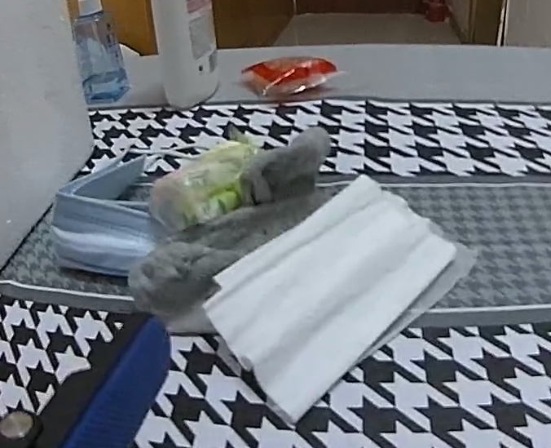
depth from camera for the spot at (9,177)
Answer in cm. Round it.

27

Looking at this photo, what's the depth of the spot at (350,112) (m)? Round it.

0.39

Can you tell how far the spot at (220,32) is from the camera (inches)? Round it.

83

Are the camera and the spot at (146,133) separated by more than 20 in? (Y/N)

N

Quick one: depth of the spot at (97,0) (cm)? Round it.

42

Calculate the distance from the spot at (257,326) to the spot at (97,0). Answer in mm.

373

